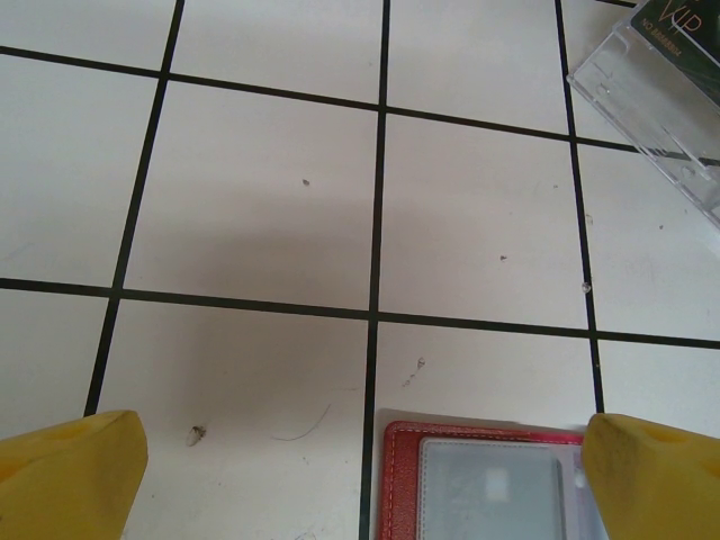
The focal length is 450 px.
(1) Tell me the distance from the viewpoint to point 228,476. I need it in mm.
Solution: About 156 mm
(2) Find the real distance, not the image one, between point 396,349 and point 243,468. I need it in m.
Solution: About 0.072 m
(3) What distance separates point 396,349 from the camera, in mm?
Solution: About 179 mm
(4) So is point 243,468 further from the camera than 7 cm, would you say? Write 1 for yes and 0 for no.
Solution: 1
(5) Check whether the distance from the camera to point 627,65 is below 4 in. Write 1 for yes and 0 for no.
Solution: 0
